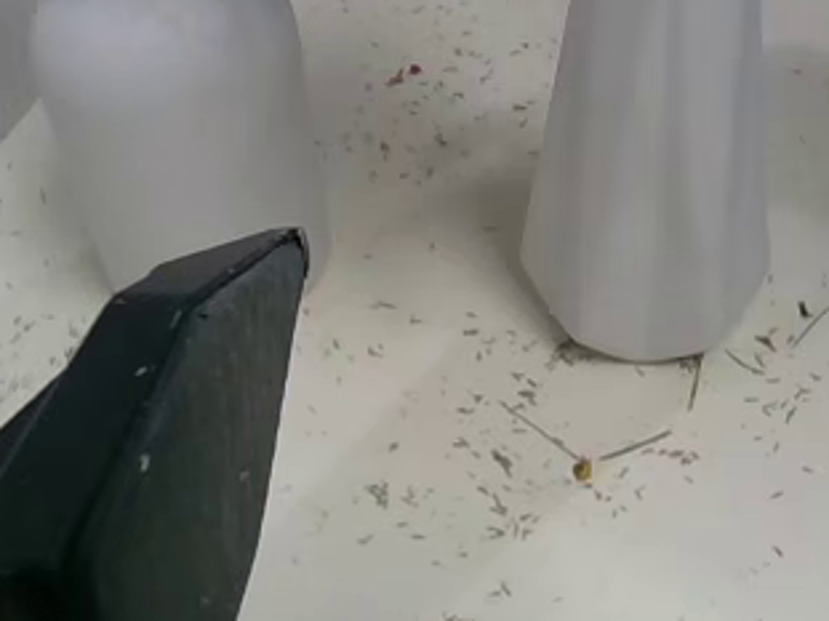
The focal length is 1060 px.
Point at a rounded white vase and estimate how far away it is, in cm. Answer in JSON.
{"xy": [163, 91], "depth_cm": 27.2}
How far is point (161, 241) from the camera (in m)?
0.299
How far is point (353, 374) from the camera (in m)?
0.317
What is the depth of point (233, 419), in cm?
8.2
